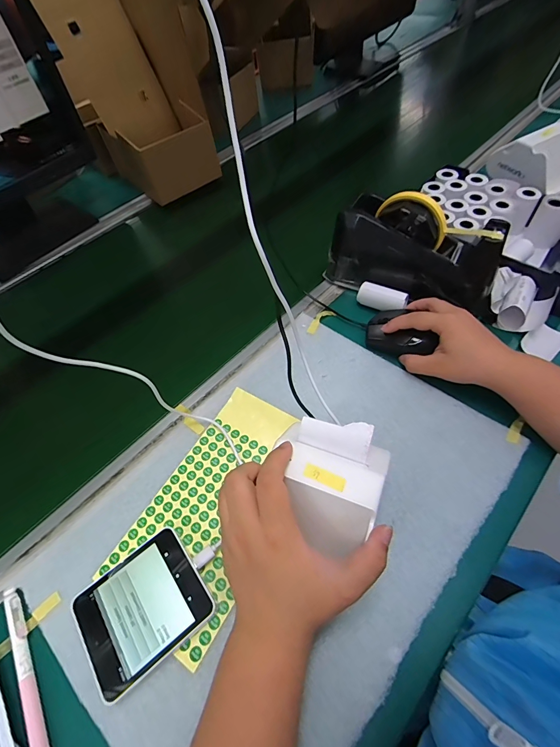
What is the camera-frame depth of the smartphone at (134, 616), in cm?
29.5
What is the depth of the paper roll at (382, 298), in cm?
46.5
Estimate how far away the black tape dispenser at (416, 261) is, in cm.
44.4
